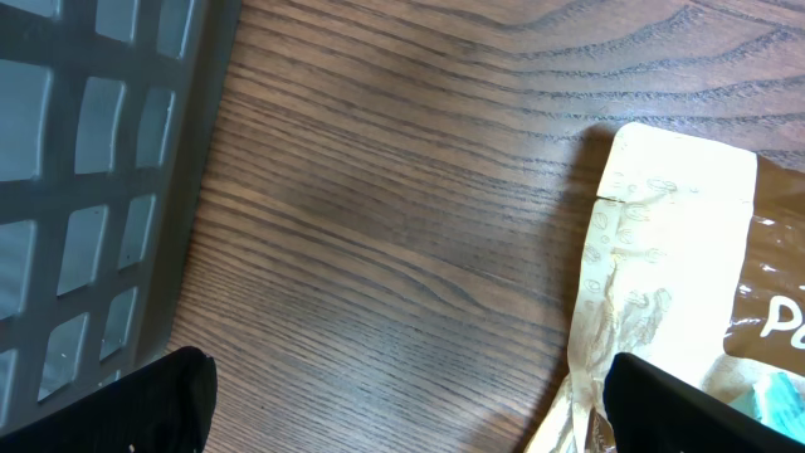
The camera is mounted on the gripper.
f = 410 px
Horizontal alignment with the tan snack bag at x=692, y=297 requires moving which way, left or right? Return JSON.
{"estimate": "right"}
Depth estimate for the tan snack bag at x=692, y=297, please. Give it in cm. Return JSON.
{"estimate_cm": 12.2}
